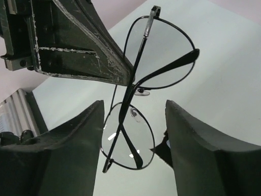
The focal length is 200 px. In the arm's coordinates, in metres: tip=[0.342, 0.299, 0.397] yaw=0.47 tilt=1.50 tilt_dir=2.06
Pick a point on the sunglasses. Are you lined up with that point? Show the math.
Sunglasses: at (126, 136)
Where the gripper would land if it went straight down: (141, 113)
Error right in the image ≈ -0.014 m
Error up in the image ≈ -0.016 m
Image right, in the arm's axes = (cos(yaw), sin(yaw)) = (cos(0.47), sin(0.47)) = (0.892, 0.453)
Image up, in the arm's axes = (-sin(yaw), cos(yaw)) = (-0.453, 0.892)
Move = error right × image right + error up × image up = -0.014 × (0.892, 0.453) + (-0.016) × (-0.453, 0.892) = (-0.005, -0.021) m
Goal = tip + move = (0.342, 0.299) + (-0.005, -0.021) = (0.337, 0.278) m
Length of the move = √((-0.005)² + (-0.021)²) = 0.022 m
Lined up (within 0.02 m)? 0.022 ≥ 0.02, so no
